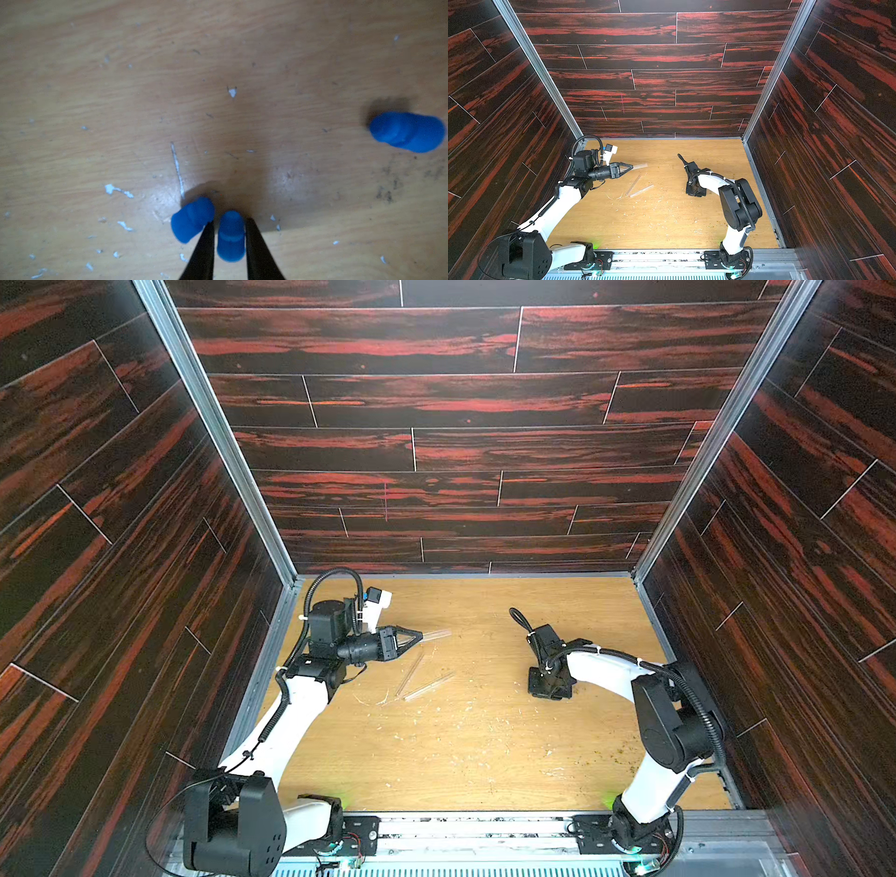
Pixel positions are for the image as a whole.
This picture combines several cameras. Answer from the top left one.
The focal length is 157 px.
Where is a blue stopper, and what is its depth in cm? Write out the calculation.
Pixel: (230, 236)
Edges: (217, 236), (245, 236)
Span in the image = 245 - 217 = 28 px
True span ≈ 1.4 cm
Depth = focal length × true span / span in the image = 157 × 1.4 / 28 = 7.8 cm
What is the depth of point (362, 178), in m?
0.08
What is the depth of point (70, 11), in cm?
6.6
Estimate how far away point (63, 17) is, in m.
0.07
